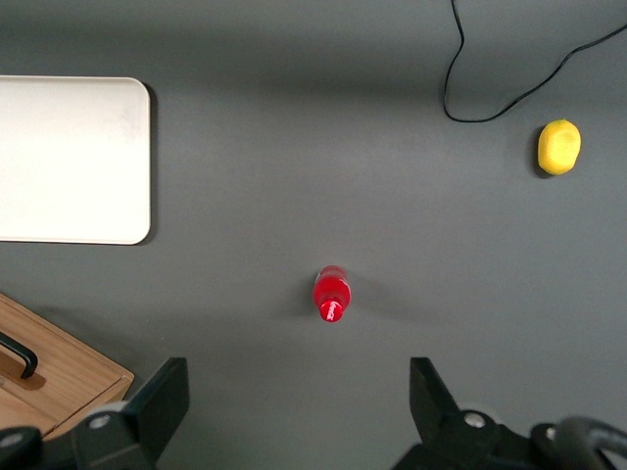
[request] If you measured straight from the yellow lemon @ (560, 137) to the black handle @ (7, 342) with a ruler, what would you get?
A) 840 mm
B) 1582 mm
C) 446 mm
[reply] A)
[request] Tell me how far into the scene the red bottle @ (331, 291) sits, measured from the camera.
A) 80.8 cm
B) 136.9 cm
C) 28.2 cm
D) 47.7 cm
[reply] D)
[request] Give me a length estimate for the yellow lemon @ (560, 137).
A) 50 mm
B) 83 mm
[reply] B)
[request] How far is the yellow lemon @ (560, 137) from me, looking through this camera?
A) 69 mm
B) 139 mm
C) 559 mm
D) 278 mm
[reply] C)
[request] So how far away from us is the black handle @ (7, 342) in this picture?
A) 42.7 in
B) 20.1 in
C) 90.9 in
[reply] B)
